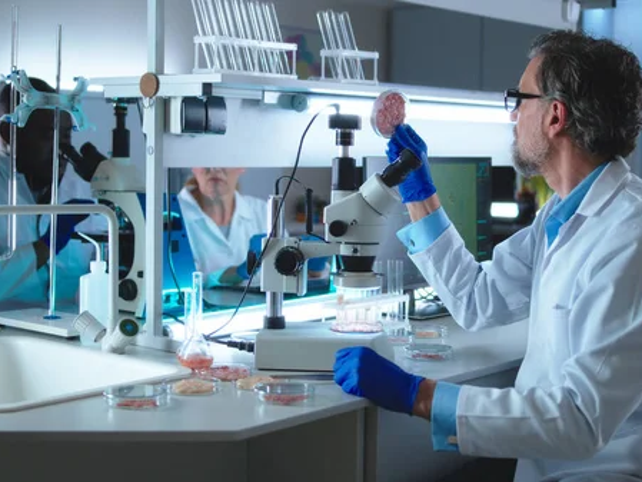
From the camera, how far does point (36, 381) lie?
2.13 m

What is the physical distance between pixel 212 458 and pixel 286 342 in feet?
1.37

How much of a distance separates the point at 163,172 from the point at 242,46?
0.34 meters

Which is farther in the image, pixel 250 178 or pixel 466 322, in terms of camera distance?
pixel 250 178

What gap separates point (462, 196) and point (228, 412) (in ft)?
4.87

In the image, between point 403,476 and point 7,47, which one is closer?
point 403,476

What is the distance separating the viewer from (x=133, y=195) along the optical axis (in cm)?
226

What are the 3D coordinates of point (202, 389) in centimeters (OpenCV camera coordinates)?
(-21, 26, 172)

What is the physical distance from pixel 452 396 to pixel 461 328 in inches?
34.0

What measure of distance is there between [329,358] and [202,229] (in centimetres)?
267

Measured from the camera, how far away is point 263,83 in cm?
209

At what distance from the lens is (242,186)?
4.92 metres

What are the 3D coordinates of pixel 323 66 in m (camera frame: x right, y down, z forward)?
(0.01, -0.45, 2.49)

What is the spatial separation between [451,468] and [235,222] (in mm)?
2614

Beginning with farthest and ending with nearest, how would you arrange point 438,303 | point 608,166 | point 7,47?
1. point 7,47
2. point 438,303
3. point 608,166

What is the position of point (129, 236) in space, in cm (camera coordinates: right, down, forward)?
(-45, -1, 227)

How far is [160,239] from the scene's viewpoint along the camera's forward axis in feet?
7.05

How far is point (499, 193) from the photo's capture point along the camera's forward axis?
394 centimetres

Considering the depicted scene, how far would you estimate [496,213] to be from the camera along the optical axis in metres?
4.02

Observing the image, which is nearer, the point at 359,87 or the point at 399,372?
the point at 399,372

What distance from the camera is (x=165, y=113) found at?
6.97ft

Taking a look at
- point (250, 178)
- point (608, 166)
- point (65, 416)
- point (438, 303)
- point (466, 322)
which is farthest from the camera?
point (250, 178)

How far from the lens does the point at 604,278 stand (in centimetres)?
161
